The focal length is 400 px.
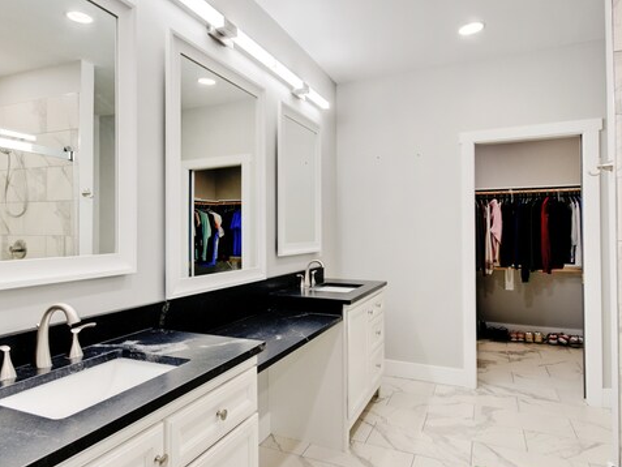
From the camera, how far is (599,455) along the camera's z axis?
2.35 m

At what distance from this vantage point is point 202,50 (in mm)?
1979

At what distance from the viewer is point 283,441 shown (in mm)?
2562

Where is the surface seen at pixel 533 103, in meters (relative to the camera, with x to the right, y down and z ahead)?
(1.77, -1.03, 3.20)

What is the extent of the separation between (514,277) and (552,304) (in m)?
0.51

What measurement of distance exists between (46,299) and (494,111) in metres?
3.34

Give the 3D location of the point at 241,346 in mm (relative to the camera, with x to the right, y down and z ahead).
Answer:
(-245, 399, 1431)

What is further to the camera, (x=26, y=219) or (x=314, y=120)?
(x=314, y=120)

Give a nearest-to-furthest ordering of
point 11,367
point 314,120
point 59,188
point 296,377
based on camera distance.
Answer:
point 11,367 < point 59,188 < point 296,377 < point 314,120

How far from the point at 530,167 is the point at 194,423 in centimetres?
470

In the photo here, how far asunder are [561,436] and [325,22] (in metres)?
3.13

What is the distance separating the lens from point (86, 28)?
1.47m

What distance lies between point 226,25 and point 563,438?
314cm

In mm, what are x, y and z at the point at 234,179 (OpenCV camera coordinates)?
(-442, -312, 2302)

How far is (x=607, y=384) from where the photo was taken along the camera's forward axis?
295cm

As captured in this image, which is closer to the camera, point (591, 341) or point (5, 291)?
point (5, 291)

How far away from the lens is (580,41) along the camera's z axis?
9.91 ft

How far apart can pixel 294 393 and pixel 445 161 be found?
2.24m

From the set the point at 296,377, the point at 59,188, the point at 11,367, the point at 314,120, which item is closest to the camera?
the point at 11,367

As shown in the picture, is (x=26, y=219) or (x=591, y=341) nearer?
(x=26, y=219)

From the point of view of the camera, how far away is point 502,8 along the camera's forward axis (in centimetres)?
260

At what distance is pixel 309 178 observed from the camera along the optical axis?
10.6ft

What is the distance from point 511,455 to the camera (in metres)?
2.35
